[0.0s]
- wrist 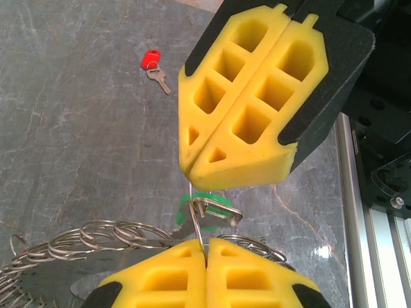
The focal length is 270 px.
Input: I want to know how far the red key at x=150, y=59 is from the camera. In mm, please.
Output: The camera is 396 millimetres from the red key at x=150, y=59.
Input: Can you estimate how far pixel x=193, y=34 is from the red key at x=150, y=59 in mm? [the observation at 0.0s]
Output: About 114 millimetres.
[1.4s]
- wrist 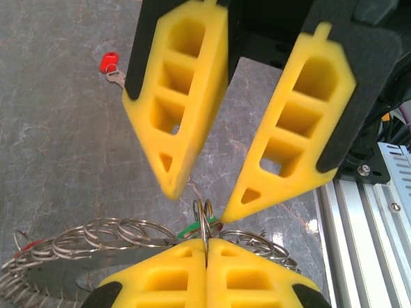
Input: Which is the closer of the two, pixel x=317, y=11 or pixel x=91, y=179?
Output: Pixel x=317, y=11 is nearer the lens.
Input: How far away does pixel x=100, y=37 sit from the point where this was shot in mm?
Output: Its depth is about 430 millimetres.
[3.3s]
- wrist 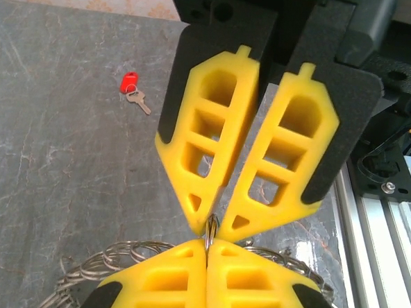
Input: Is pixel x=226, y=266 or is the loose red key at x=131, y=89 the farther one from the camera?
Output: The loose red key at x=131, y=89 is the more distant one.
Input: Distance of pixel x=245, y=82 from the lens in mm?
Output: Maybe 84 millimetres.
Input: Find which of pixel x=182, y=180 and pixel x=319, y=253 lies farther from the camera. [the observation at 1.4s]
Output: My answer is pixel x=319, y=253.
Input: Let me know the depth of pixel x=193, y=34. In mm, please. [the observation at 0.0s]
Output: 466 millimetres from the camera.
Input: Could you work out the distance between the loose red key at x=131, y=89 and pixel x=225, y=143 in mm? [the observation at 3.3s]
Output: Looks like 344 millimetres.
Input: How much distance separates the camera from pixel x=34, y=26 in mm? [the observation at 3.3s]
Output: Pixel x=34, y=26 sits about 492 millimetres away.
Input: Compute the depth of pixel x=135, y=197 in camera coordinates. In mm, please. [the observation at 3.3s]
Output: The camera is 295 millimetres from pixel x=135, y=197.
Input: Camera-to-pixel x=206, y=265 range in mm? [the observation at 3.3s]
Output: Pixel x=206, y=265 sits about 73 millimetres away.
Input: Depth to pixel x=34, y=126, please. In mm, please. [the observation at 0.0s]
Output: Maybe 292 millimetres.
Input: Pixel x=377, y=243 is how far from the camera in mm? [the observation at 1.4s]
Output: 283 millimetres, roughly.
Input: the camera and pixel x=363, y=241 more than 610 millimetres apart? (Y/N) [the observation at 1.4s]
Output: N
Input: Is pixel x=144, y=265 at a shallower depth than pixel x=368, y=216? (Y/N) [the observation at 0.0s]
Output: Y
